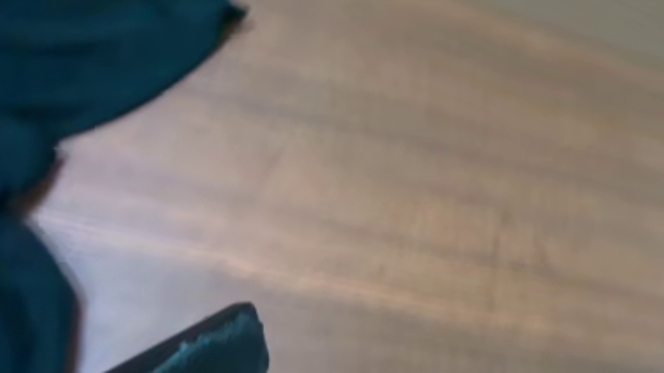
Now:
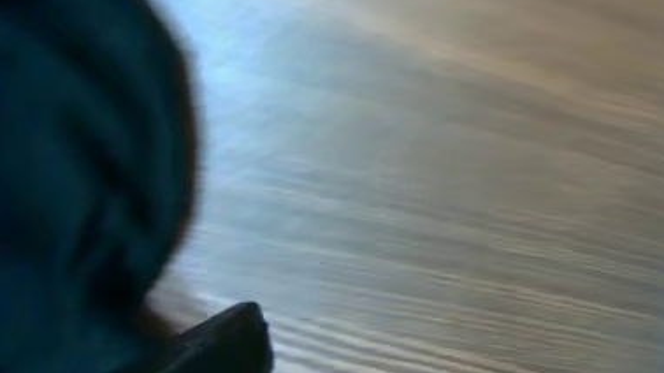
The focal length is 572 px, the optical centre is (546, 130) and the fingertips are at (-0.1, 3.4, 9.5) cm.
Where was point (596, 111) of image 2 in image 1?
[433, 314]
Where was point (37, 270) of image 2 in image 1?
out of view
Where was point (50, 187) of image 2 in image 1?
out of view
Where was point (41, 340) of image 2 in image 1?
out of view
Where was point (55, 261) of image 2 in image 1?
out of view
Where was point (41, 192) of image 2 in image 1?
out of view
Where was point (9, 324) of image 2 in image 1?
out of view
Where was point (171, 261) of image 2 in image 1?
out of view
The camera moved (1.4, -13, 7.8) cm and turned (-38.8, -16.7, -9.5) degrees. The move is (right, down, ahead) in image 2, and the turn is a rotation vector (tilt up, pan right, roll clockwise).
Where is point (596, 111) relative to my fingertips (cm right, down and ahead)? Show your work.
Match in image 1: (433, 314)
Lens distortion: small
Corrected for the turn = (433, 314) rotated by (38.8, 16.7, 9.5) degrees = (611, -97)
Shift in y = -97 - 111 = -208 px
Pixels from centre = -97 - 130 = -227 px
Depth = (focal length * move down - pixels from centre * move ahead) / shift = (572 * (-13) - (-227) * 7.8) / (-208) = (-7436 - (-1770.6)) / (-208) = -5665.4 / (-208) = 27.2 cm
Right of the camera = (x - centre x) * depth / focal length = (596 - 546) * 27.2 / 572 = 2.4 cm
Down from the camera = (y - centre y) * depth / focal length = (111 - 130) * 27.2 / 572 = -0.9 cm
Offset = (right, down, depth) - fingertips = (2.4, -0.9, 27.2) - (-0.1, 3.4, 9.5) = (2.5, -4.3, 17.7) cm
Between the fingers? no
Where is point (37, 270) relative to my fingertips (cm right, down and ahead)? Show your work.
Match in image 1: out of view, so can't triangulate
Depth by eye ~ 21.0 cm
Right of the camera ~ -18.9 cm
Down from the camera ~ 5.2 cm
Offset = (right, down, depth) - fingertips = (-18.9, 5.2, 21.0) - (-0.1, 3.4, 9.5) = (-18.8, 1.8, 11.5) cm
Between the fingers? no
